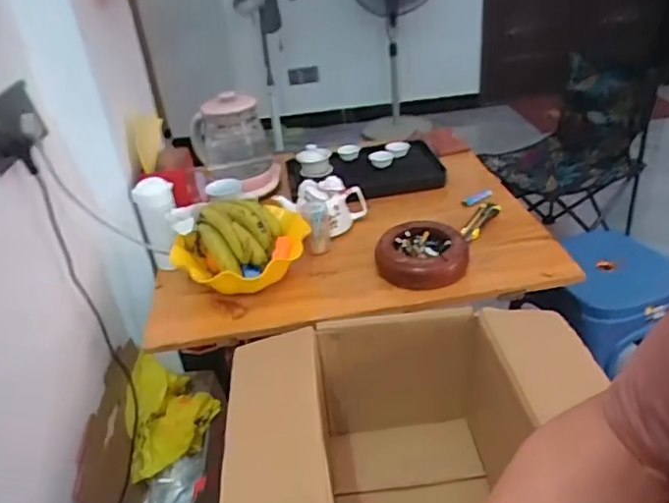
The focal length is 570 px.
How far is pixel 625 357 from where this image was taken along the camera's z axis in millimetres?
1123

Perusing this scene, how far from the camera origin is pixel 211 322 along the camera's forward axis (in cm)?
97.0

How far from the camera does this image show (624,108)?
6.396ft

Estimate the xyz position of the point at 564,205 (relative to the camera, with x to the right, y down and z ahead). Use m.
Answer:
(0.840, -0.167, 2.083)

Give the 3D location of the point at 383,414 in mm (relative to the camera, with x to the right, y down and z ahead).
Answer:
(87, 289, 1013)

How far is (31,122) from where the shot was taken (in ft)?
2.726

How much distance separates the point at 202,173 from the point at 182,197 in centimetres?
13.7

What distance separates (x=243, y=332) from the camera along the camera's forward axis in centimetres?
95.5

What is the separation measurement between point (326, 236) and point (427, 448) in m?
0.446

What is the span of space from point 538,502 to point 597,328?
0.856m

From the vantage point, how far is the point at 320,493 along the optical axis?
0.954 m

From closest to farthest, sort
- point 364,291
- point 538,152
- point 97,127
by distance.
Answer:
point 97,127 < point 364,291 < point 538,152

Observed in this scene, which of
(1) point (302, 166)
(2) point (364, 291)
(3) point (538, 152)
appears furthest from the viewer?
(3) point (538, 152)

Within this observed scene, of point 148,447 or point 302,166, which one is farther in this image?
point 302,166

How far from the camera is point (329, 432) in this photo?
1.013 metres

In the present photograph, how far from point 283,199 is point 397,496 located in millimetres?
591

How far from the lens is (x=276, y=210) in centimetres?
110.4

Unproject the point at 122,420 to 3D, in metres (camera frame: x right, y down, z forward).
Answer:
(-0.393, 0.313, 1.056)

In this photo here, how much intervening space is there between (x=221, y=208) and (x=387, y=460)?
0.545 metres

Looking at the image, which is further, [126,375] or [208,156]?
[208,156]

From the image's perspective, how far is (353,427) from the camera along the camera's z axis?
101.6 centimetres

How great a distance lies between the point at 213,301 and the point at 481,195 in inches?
25.31

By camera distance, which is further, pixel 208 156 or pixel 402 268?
pixel 208 156
